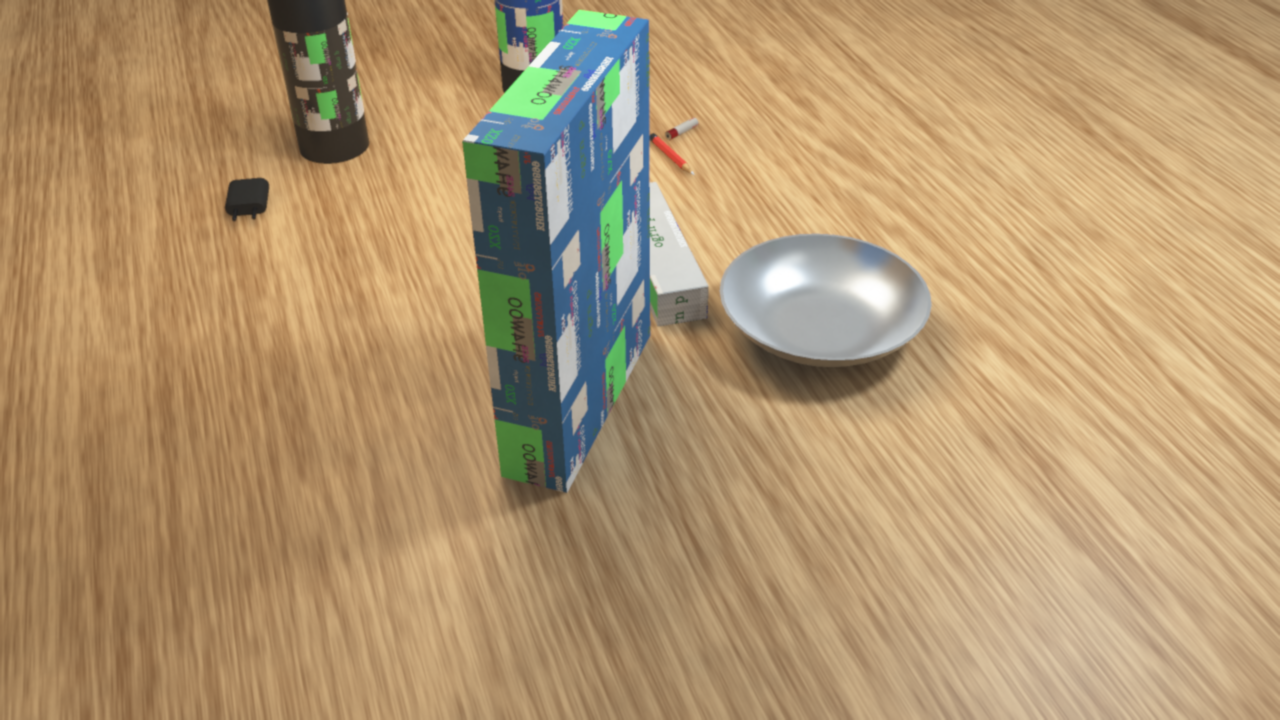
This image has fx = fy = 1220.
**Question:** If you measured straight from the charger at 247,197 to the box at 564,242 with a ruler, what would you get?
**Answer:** Measured point to point, the charger at 247,197 and the box at 564,242 are 549 millimetres apart.

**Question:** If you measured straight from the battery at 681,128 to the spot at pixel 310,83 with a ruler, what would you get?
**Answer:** Measured point to point, the battery at 681,128 and the spot at pixel 310,83 are 397 millimetres apart.

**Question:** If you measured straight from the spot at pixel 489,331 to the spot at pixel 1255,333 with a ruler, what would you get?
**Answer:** Measured point to point, the spot at pixel 489,331 and the spot at pixel 1255,333 are 688 millimetres apart.

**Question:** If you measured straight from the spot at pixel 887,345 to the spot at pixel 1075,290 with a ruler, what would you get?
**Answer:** Measured point to point, the spot at pixel 887,345 and the spot at pixel 1075,290 are 213 millimetres apart.

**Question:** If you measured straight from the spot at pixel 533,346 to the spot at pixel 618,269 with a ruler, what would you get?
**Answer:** Measured point to point, the spot at pixel 533,346 and the spot at pixel 618,269 are 128 millimetres apart.

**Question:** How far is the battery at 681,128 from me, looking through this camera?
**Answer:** The camera is separated from the battery at 681,128 by 1346 millimetres.

